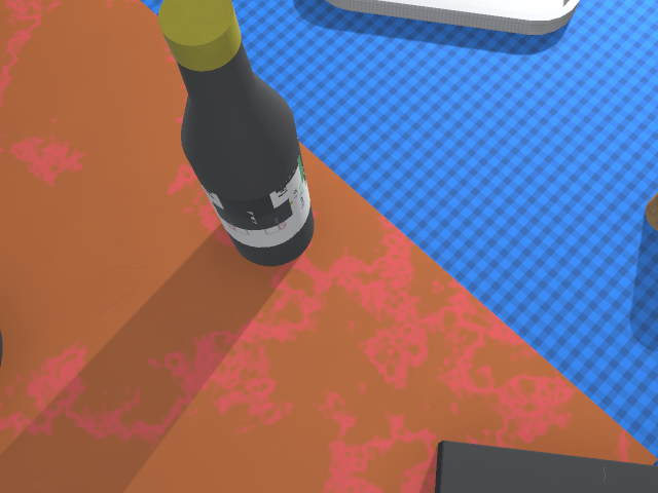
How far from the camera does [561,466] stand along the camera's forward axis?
1.287 feet

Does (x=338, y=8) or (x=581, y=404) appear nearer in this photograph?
(x=581, y=404)

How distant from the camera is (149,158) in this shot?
0.509 m

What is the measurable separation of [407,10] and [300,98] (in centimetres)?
10.9

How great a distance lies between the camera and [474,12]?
520 mm

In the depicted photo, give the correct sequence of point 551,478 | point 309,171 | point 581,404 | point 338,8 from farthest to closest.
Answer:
point 338,8 > point 309,171 > point 581,404 > point 551,478

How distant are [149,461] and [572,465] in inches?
10.15

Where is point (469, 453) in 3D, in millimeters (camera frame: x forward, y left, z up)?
(397, -82, -120)

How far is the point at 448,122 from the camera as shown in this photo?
0.508m

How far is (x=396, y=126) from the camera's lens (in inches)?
20.06

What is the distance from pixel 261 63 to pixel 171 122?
85 millimetres

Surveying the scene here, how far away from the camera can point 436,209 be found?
48.6cm

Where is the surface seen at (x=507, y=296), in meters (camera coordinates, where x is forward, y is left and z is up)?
(0.462, -0.121, -0.034)

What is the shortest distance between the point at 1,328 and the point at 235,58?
29.7cm

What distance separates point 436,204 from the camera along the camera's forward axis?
487 mm

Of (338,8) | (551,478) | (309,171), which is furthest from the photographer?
(338,8)

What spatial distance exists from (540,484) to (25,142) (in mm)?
432

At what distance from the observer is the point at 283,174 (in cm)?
36.1

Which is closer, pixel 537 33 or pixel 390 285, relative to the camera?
pixel 390 285

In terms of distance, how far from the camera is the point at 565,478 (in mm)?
390

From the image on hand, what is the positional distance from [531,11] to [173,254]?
13.05 inches

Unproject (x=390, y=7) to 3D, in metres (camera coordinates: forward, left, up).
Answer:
(0.533, -0.048, 0.187)

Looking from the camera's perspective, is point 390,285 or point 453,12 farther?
point 453,12
